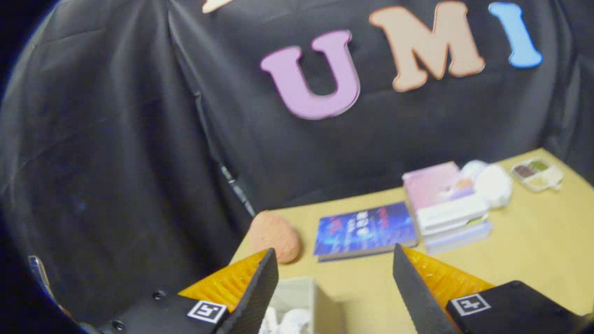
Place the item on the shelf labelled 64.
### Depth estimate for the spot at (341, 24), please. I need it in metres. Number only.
0.592

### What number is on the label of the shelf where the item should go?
The item should go on the shelf labelled 64.

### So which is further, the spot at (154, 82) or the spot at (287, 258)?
spot at (154, 82)

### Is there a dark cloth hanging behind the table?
Yes, there is.

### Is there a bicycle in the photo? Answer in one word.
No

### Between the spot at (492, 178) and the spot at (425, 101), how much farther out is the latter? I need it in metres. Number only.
0.229

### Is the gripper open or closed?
The gripper is open.

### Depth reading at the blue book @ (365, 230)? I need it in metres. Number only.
0.555

